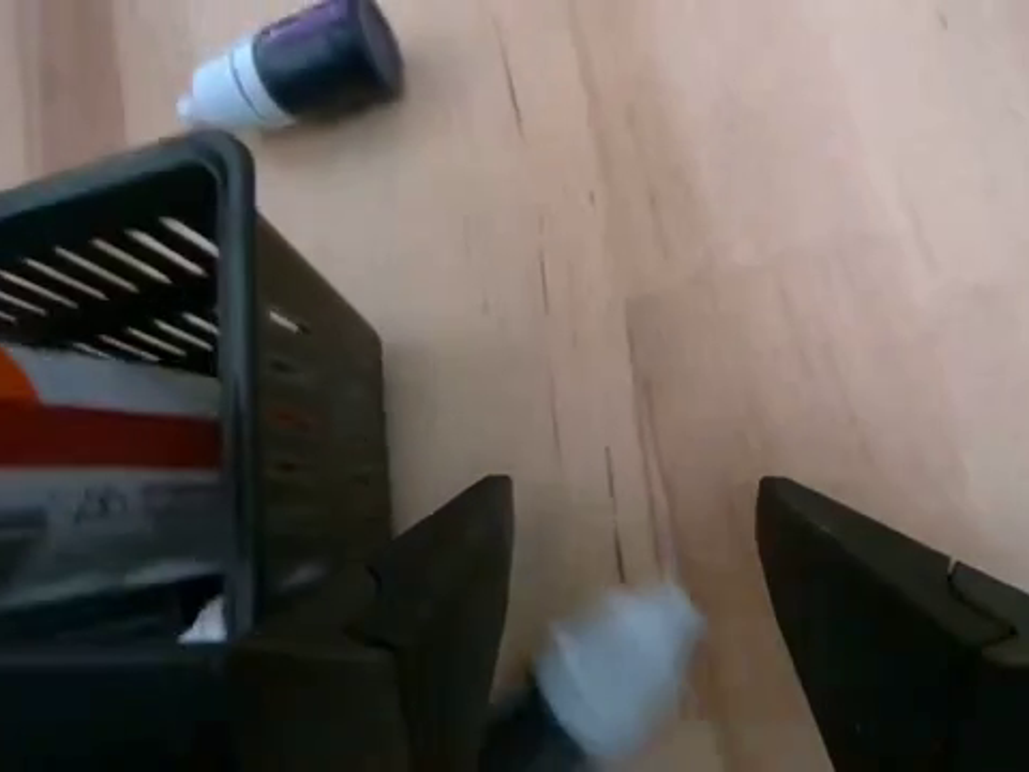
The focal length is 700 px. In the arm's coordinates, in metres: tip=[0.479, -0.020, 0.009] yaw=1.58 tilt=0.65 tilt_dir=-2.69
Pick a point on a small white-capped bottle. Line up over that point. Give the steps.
Small white-capped bottle: pixel (614, 648)
Spot straight below the gripper: (652, 516)
Error right in the image: about -0.007 m
Error up in the image: about -0.022 m
Image right, in the arm's axes = (cos(yaw), sin(yaw)) = (cos(1.58), sin(1.58)) = (-0.009, 1.000)
Image up, in the arm's axes = (-sin(yaw), cos(yaw)) = (-1.000, -0.009)
Move = error right * image right + error up * image up = -0.007 * (-0.009, 1.000) + (-0.022) * (-1.000, -0.009) = (0.022, -0.007) m
Target = tip + move = (0.479, -0.020) + (0.022, -0.007) = (0.501, -0.027) m
Distance to move = sqrt(0.022^2 + (-0.007)^2) = 0.023 m
Already lined up (within 0.02 m)? 0.023 >= 0.02, so no
